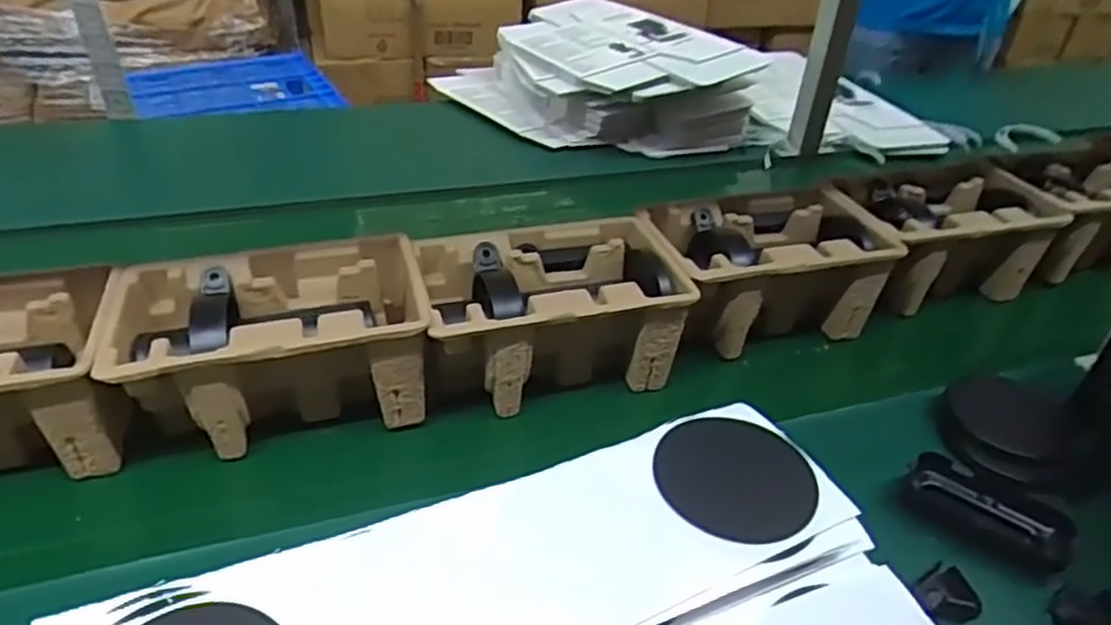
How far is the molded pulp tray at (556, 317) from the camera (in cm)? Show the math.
Edges: (428, 331), (699, 299)
Actual size ≈ 24.3 cm
Size in the image = √((699 - 428)² + (331 - 299)²) = 273 px
Focal length ≈ 730 px
Distance from the camera = focal length × actual size / size in the image = 730 × 24.3 / 273 = 65.0 cm
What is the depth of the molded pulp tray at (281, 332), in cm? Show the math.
Edges: (90, 374), (426, 332)
Actual size ≈ 27.2 cm
Size in the image = √((426 - 90)² + (374 - 332)²) = 339 px
Distance from the camera = focal length × actual size / size in the image = 730 × 27.2 / 339 = 58.6 cm
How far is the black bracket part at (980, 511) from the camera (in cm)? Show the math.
Edges: (907, 475), (1072, 553)
Actual size ≈ 13.6 cm
Size in the image = √((1072 - 907)² + (553 - 475)²) = 183 px
Distance from the camera = focal length × actual size / size in the image = 730 × 13.6 / 183 = 54.3 cm
